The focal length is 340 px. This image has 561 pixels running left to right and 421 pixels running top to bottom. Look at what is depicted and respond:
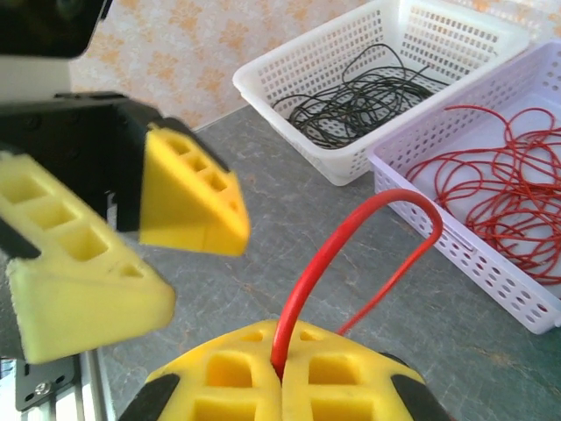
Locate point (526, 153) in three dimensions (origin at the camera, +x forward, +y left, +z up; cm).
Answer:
(45.0, -32.1, 7.2)

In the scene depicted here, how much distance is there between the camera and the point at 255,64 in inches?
20.82

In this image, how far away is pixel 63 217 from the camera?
0.098 m

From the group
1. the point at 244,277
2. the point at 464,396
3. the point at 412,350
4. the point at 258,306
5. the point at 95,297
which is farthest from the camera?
the point at 244,277

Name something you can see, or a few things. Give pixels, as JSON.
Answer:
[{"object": "red cable", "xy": [394, 196]}]

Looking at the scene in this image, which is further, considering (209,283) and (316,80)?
(316,80)

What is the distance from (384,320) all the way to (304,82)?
40.7cm

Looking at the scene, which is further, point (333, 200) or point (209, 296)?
point (333, 200)

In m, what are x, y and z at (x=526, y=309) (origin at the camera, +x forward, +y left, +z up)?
(0.311, -0.222, -0.093)

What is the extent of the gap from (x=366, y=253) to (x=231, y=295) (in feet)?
0.560

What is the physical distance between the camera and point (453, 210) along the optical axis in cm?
42.2

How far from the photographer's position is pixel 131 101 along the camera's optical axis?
15.7 cm

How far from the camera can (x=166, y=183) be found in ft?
0.487

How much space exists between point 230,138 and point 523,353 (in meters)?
0.494

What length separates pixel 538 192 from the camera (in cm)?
40.6

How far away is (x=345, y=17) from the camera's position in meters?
0.566

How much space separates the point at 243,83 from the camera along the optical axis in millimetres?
510

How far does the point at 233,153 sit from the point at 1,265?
503 millimetres
